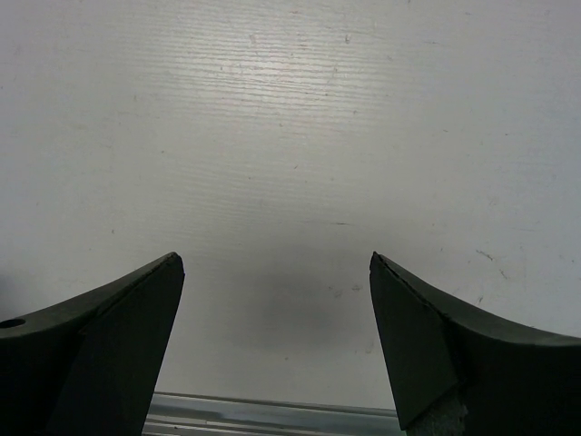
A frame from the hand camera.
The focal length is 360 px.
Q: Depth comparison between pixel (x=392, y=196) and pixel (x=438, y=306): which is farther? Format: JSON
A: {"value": "pixel (x=392, y=196)"}
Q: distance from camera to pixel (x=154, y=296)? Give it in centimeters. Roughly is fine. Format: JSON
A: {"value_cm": 12}
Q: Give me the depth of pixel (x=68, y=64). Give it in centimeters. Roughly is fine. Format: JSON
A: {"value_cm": 24}
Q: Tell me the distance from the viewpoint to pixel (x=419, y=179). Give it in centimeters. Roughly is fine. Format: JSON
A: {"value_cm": 26}
